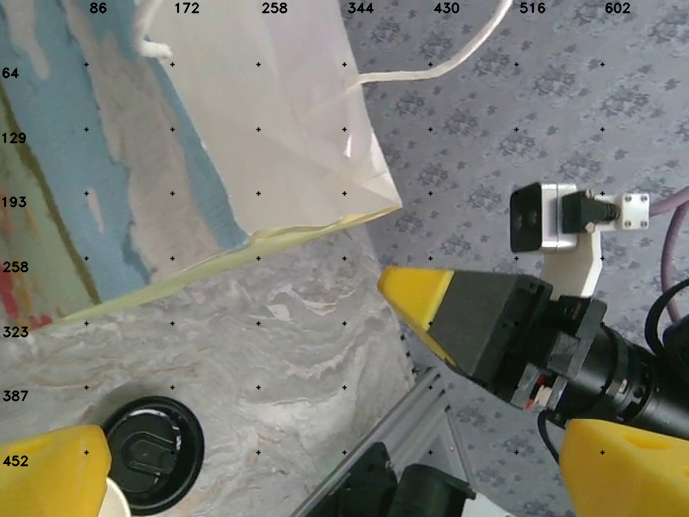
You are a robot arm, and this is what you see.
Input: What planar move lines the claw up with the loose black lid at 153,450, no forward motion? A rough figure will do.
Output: left: 146mm and down: 217mm
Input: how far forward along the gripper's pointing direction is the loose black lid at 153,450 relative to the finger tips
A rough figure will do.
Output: 203mm
